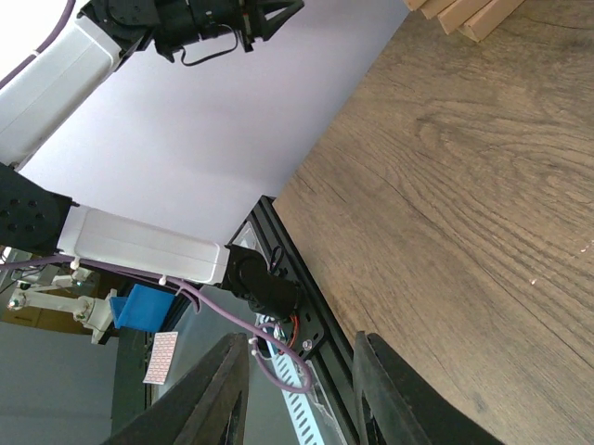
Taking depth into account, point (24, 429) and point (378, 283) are 147.0 in apart.
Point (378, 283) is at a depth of 18.3 in.
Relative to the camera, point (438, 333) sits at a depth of 14.9 in.
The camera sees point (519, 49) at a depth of 17.1 in.
